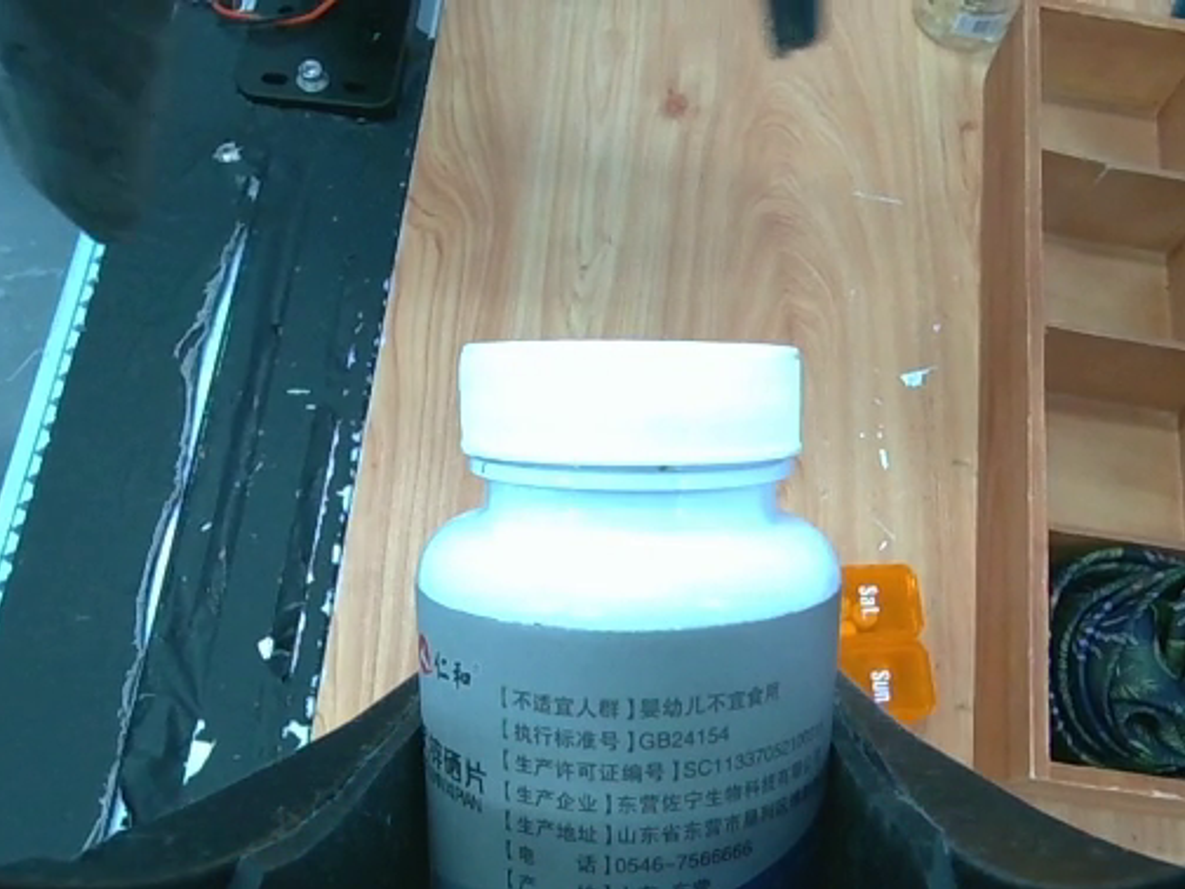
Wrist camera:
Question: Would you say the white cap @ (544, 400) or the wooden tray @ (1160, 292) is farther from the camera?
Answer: the wooden tray

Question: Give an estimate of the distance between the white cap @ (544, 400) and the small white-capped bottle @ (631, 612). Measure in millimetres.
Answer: about 22 millimetres

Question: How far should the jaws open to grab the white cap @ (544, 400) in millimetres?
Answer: about 12 millimetres

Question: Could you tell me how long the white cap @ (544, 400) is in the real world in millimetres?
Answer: about 36 millimetres

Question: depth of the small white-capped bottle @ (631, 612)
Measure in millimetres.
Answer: about 87 millimetres

